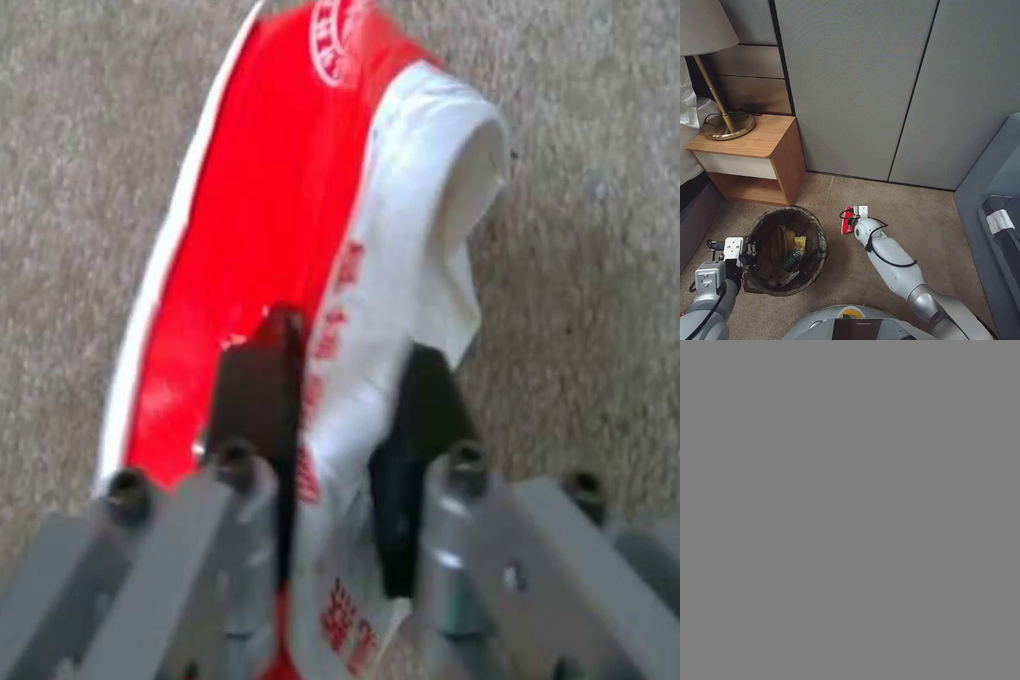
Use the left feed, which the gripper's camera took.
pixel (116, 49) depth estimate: 17 cm
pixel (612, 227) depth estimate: 16 cm
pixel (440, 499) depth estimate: 9 cm
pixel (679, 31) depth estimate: 17 cm
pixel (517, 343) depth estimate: 16 cm
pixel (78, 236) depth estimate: 16 cm
